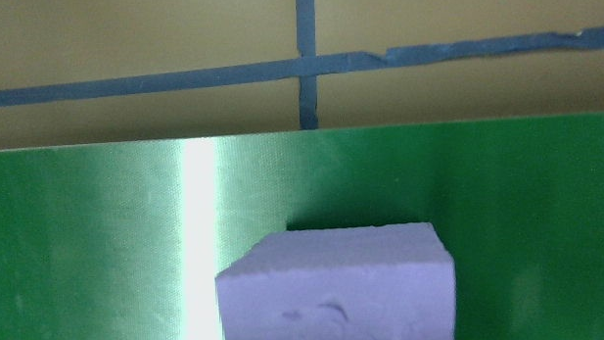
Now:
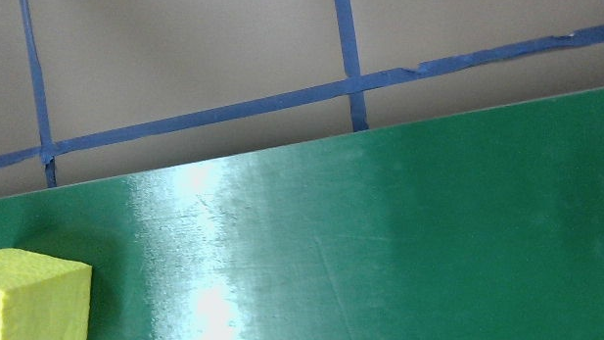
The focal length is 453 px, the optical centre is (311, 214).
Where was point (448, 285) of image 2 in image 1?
hidden
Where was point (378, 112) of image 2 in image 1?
[332, 103]
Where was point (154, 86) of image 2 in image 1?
[74, 41]
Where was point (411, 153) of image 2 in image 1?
[346, 166]
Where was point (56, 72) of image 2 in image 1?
out of view
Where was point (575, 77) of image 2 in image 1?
[574, 89]
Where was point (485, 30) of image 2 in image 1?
[471, 16]
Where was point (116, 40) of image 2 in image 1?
out of view
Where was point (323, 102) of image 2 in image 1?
[268, 83]
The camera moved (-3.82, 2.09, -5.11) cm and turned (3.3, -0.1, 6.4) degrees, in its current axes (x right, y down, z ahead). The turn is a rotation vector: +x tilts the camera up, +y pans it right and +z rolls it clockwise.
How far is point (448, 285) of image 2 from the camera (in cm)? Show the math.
Match in image 1: hidden, so can't triangulate
Depth ≈ 23.1 cm
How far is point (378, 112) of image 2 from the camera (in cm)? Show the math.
Match in image 1: (332, 103)
Lens distortion: small
Corrected for the turn = (332, 103) rotated by (-3.3, 0.1, -6.4) degrees = (322, 129)
Disparity in x = 322 − 378 = -56 px
Pixels from centre = 322 − 311 = 11 px
Depth = (focal length × move right − pixels from centre × move ahead) ÷ disparity = (453 × (-3.82) − 11 × (-5.11)) ÷ (-56) = (-1730.46 − (-56.21)) ÷ (-56) = -1674.25 ÷ (-56) = 29.9 cm
